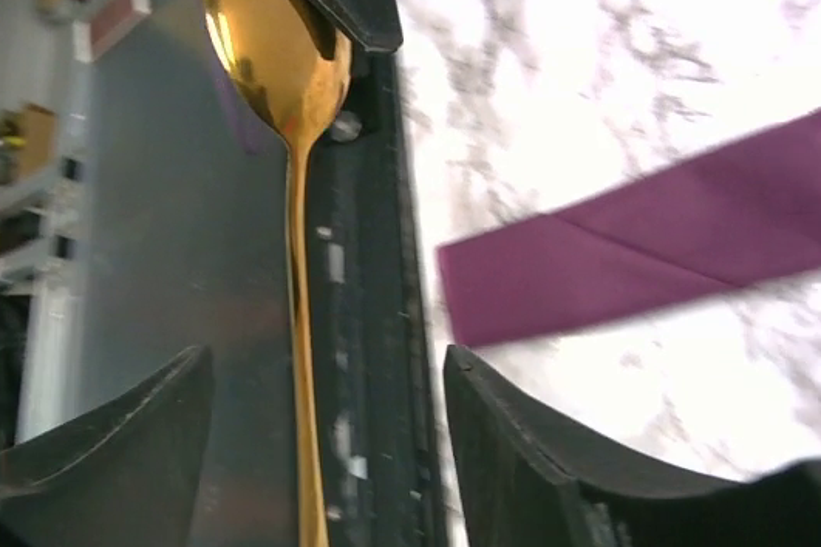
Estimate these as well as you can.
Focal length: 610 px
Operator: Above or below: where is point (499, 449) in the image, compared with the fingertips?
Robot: below
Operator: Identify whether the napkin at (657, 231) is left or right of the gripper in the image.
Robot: right
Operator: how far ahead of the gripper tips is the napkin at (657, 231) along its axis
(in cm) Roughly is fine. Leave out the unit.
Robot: 18
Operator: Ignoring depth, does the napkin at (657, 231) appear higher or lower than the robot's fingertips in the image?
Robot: higher
